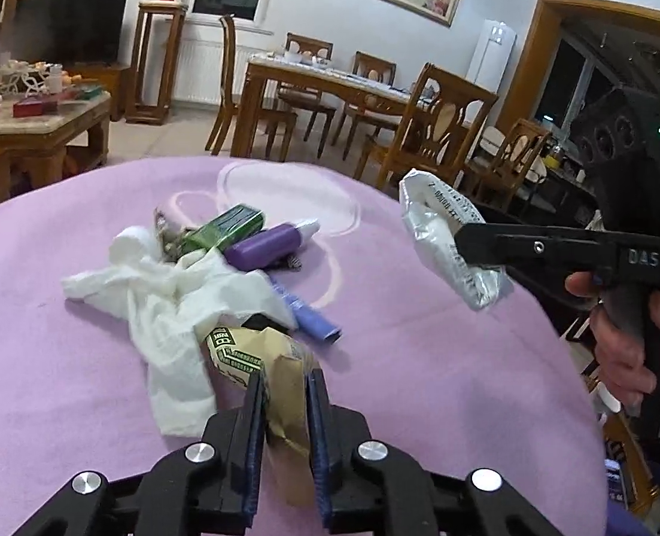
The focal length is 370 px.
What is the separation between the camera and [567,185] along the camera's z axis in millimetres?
2865

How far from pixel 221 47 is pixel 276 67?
5.967ft

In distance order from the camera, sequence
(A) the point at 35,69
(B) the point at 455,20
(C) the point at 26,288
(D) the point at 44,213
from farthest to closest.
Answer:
1. (B) the point at 455,20
2. (A) the point at 35,69
3. (D) the point at 44,213
4. (C) the point at 26,288

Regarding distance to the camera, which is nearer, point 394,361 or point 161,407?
point 161,407

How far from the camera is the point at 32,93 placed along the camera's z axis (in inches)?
52.60

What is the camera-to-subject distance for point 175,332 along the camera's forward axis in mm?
160

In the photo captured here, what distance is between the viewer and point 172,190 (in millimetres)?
340

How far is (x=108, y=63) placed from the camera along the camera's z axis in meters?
2.507

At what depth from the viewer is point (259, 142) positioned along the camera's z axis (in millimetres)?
2973

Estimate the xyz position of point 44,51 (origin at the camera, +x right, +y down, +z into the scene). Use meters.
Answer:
(-2.558, -2.130, 2.233)

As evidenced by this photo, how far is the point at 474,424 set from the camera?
20.7cm

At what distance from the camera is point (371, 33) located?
316.5 centimetres

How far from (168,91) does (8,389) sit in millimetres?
3445

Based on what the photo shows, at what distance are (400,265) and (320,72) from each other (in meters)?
1.834

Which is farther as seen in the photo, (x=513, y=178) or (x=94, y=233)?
(x=513, y=178)

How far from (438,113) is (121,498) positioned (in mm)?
2045

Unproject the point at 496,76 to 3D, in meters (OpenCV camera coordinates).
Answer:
(1.762, -1.972, 3.177)

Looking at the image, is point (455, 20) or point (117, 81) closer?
point (117, 81)

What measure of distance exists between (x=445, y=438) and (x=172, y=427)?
150 millimetres

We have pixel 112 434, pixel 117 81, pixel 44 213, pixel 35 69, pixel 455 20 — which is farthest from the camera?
pixel 455 20

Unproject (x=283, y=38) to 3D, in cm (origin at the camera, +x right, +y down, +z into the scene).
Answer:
(-38.9, -225.4, 310.5)

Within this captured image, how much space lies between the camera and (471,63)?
3307mm

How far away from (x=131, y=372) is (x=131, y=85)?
343.3 cm
